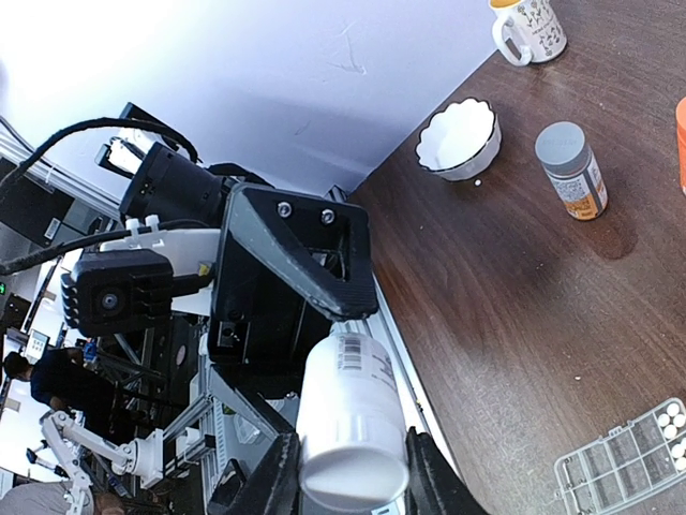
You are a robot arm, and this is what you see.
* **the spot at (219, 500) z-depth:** 55.4 cm.
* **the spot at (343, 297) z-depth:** 11.9 cm.
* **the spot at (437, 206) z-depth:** 52.2 cm.
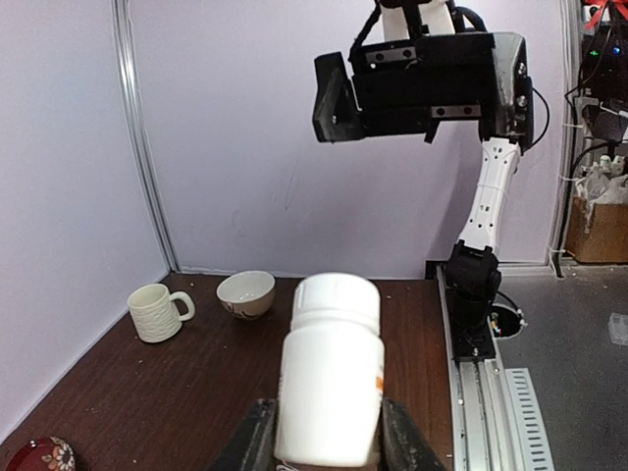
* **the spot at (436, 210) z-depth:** 69.2 cm.
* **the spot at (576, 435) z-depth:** 29.4 cm.
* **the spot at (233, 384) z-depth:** 48.1 cm.
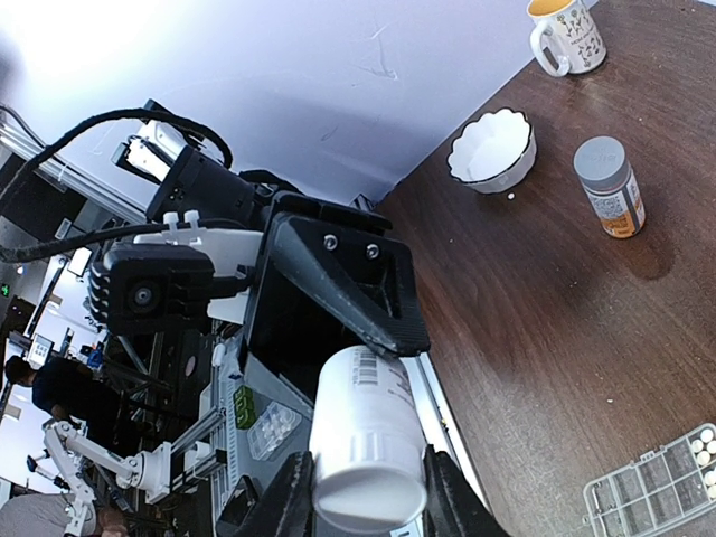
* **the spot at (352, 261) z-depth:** 16.8 cm.
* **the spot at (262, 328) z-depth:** 17.4 cm.
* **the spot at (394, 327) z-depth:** 12.5 cm.
